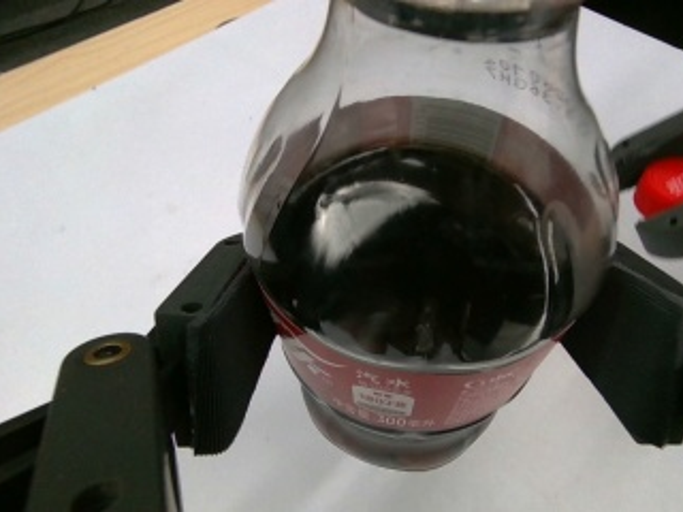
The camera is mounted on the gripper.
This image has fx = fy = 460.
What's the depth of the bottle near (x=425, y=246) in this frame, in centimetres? 6.7 cm or so.
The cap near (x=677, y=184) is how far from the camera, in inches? 6.3 in from the camera.
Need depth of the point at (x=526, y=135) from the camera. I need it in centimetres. Estimated at 6.6 cm.
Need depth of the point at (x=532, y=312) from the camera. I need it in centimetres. I'd estimate 7.0 cm.
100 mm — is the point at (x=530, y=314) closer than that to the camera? Yes
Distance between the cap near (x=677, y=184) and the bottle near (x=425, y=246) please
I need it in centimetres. Just about 14.7 cm.
